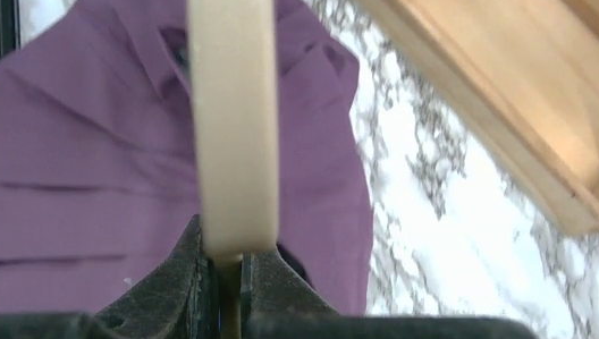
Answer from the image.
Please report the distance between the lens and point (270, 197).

3.2 in

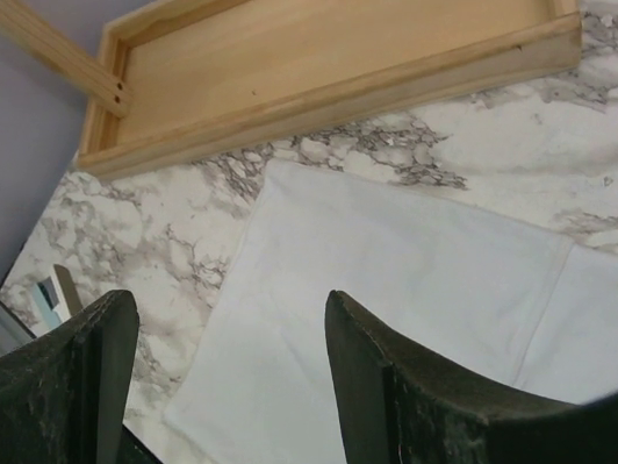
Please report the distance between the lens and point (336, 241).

19.9 in

